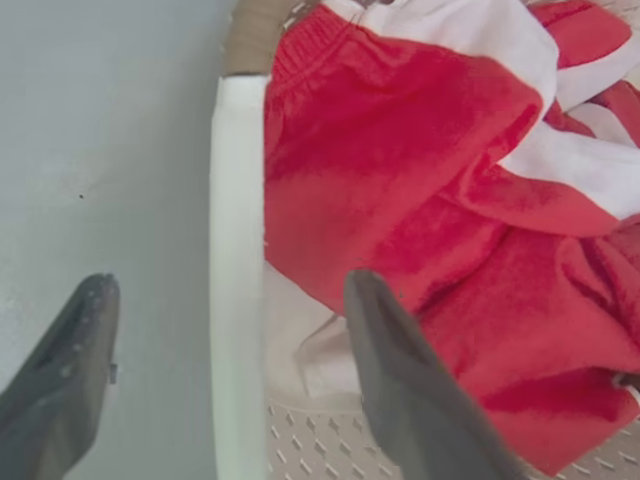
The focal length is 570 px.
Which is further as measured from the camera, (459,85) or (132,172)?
(132,172)

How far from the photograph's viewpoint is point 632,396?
25.4 centimetres

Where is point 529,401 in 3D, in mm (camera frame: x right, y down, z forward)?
(89, 69, 254)

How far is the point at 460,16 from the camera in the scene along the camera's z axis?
22.6 cm

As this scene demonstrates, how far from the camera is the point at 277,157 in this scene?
23.3cm

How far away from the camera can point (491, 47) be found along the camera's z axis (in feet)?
0.731

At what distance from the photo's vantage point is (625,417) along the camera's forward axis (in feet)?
0.826

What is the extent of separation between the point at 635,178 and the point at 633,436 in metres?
0.143

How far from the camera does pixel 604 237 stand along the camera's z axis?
0.260 metres

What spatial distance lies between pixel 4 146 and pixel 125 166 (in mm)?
60

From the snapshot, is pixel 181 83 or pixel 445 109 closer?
pixel 445 109

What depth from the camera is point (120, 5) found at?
0.271 m

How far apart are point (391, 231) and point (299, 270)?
1.69 inches

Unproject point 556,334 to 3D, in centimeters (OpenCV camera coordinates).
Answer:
(9.4, 3.8, 24.1)

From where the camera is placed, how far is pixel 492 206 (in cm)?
23.2

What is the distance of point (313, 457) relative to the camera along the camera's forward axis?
0.797 feet

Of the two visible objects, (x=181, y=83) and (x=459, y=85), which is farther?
(x=181, y=83)

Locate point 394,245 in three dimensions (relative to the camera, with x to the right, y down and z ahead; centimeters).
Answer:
(3.0, 0.2, 23.9)

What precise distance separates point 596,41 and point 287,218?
173mm

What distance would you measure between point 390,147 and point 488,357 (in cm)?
9.7

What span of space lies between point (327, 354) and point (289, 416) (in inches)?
1.32
